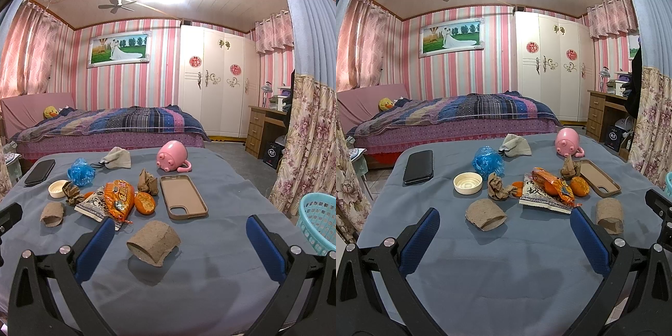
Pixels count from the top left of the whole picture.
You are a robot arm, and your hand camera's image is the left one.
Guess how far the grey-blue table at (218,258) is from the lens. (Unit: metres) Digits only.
0.193
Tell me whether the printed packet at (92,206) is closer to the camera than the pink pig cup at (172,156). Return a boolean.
true
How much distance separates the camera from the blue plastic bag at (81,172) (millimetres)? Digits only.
360
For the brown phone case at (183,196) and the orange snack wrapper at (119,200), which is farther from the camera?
brown phone case
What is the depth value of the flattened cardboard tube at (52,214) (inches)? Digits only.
8.9
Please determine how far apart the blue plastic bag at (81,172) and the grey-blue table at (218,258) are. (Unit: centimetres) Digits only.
35.5
